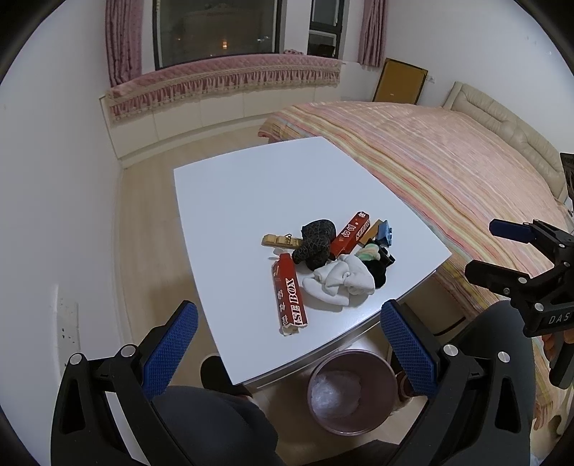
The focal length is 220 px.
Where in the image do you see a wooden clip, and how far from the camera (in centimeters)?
(278, 241), 26.2 centimeters

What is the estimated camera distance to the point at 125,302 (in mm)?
673

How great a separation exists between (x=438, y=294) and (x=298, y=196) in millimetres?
459

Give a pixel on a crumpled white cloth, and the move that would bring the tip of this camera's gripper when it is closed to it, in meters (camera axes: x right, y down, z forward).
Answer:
(339, 281), offset (0.049, 0.004, 0.079)

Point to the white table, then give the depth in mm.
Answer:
[251,186], 339 mm

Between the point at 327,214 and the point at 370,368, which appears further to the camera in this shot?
the point at 370,368

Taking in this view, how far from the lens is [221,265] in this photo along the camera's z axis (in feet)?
0.802

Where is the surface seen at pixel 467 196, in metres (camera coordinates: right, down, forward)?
(0.557, -0.145, 0.512)

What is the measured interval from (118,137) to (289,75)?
135.1cm

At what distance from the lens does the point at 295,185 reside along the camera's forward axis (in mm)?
347

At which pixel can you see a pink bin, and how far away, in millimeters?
(353, 391), 513 millimeters

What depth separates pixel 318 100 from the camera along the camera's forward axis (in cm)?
168.0

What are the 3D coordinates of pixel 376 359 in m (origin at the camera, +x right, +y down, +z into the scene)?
(0.199, 0.269, 0.426)

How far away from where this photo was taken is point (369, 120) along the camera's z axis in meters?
0.809

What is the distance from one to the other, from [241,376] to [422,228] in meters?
0.321

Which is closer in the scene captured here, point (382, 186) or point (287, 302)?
point (287, 302)

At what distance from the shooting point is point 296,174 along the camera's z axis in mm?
368

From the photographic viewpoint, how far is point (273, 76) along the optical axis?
1316mm

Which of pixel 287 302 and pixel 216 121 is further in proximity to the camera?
pixel 216 121

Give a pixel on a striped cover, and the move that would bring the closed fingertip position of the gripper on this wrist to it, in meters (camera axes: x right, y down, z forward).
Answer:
(448,172), offset (0.552, -0.277, 0.458)

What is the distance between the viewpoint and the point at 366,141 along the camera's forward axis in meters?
0.669

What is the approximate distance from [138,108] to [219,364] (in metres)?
1.516
